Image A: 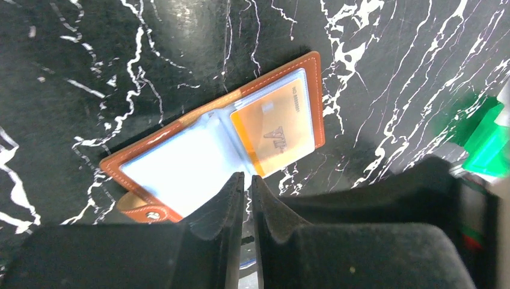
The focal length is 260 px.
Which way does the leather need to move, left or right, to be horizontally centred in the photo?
Right.
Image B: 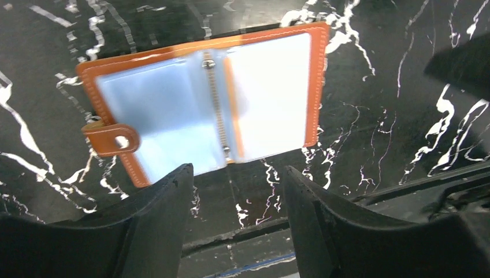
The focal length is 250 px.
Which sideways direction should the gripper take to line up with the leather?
Left.
